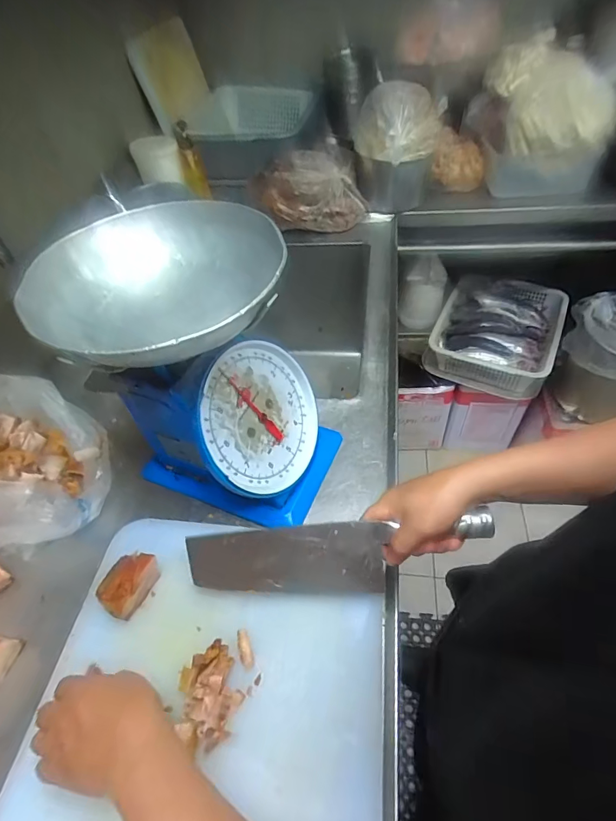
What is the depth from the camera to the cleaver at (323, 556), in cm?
47.0
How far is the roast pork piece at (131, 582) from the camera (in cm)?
48.8
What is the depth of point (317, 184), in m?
0.97
